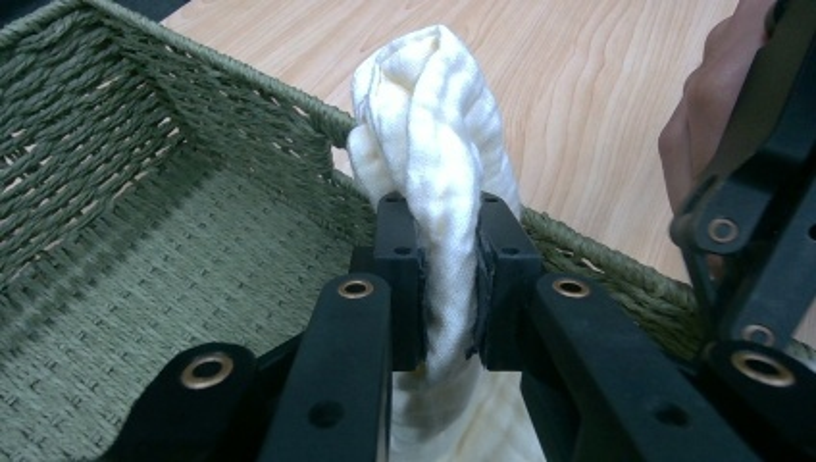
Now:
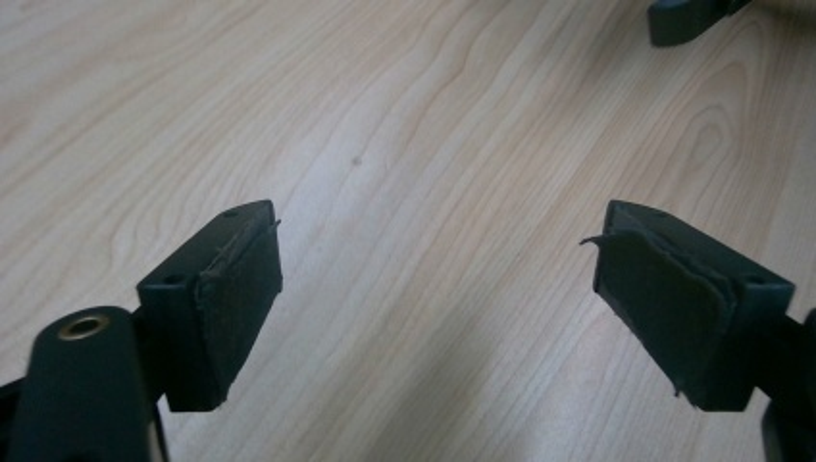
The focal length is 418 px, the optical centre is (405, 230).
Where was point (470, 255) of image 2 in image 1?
[640, 146]
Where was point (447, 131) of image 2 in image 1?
[608, 94]
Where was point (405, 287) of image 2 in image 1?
[615, 161]
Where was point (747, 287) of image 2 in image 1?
on the gripper
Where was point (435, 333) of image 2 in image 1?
[636, 177]
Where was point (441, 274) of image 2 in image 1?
[630, 154]
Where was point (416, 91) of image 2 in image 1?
[585, 76]
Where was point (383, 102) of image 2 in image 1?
[571, 82]
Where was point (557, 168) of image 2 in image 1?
[668, 106]
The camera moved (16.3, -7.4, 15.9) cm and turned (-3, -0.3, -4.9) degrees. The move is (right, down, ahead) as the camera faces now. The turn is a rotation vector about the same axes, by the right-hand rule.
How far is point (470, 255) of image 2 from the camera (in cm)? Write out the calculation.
Same point in image 1: (640, 146)
Lens distortion: small
Corrected for the turn = (640, 146) rotated by (3, 0.3, 4.9) degrees = (653, 144)
Disparity in x = 653 - 470 = 183 px
Pixels from centre = 653 - 405 = 248 px
Depth = (focal length * move right - pixels from centre * move ahead) / disparity = (418 * 16.3 - 248 * 15.9) / 183 = (6813.4 - 3943.2) / 183 = 2870.2 / 183 = 15.7 cm
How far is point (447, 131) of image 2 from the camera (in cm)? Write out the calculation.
Same point in image 1: (608, 94)
Lens distortion: small
Corrected for the turn = (608, 94) rotated by (3, 0.3, 4.9) degrees = (626, 87)
Disparity in x = 626 - 447 = 179 px
Pixels from centre = 626 - 405 = 221 px
Depth = (focal length * move right - pixels from centre * move ahead) / disparity = (418 * 16.3 - 221 * 15.9) / 179 = (6813.4 - 3513.9) / 179 = 3299.5 / 179 = 18.4 cm
